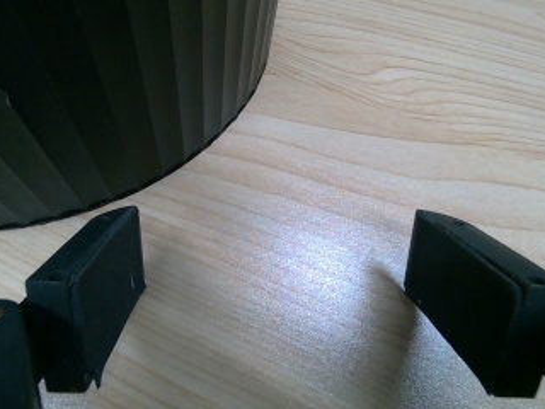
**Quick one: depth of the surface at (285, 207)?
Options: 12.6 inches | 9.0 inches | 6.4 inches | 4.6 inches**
4.6 inches

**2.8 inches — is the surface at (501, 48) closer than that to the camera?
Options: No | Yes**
No

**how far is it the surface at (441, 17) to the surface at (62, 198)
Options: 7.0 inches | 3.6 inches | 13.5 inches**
7.0 inches

